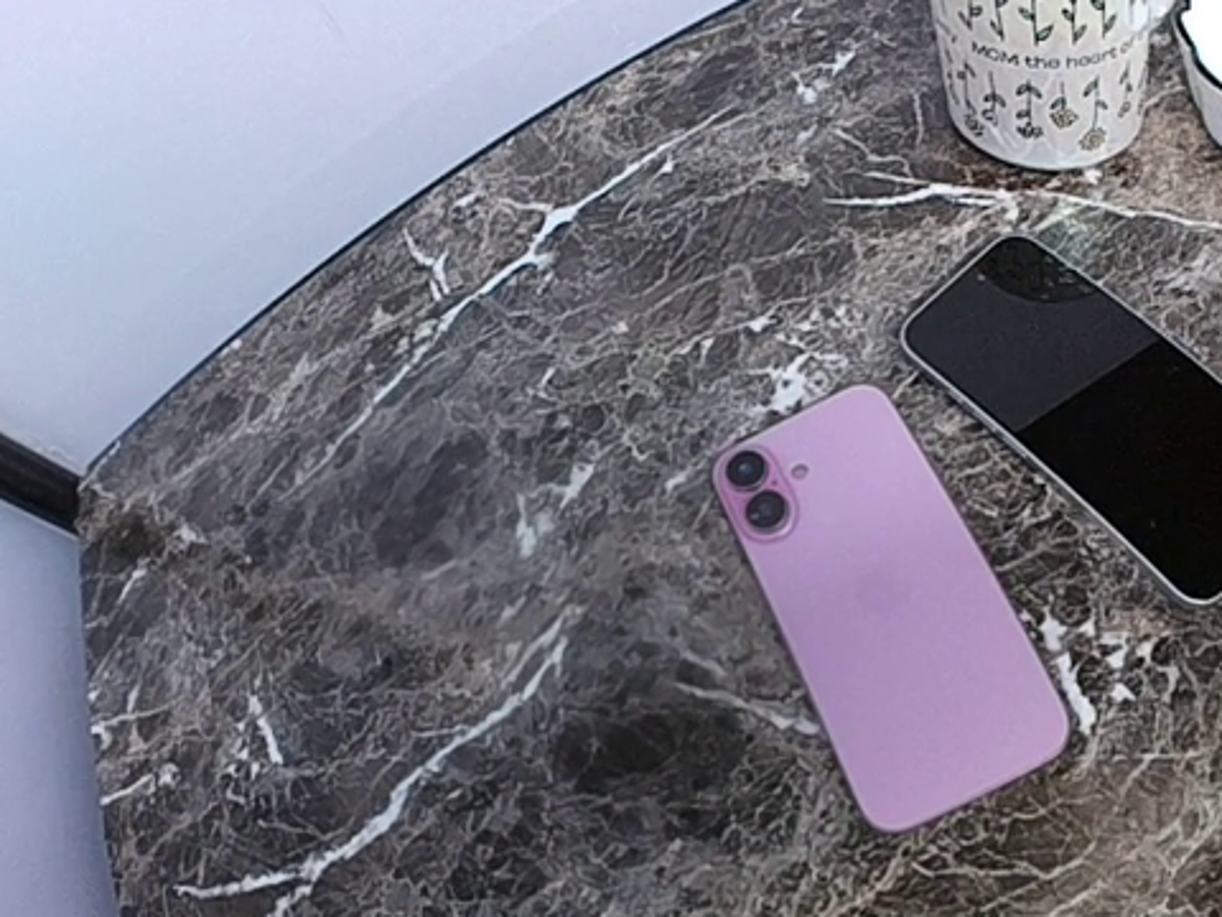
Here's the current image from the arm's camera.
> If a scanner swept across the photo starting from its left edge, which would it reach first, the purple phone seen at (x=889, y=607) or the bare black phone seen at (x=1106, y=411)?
The purple phone
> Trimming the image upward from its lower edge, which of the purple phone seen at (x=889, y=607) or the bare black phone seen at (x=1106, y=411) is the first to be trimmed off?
The purple phone
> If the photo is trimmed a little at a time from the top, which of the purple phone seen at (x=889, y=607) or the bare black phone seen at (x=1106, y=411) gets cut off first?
The bare black phone
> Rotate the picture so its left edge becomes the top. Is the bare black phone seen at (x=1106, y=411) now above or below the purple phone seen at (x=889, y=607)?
Below
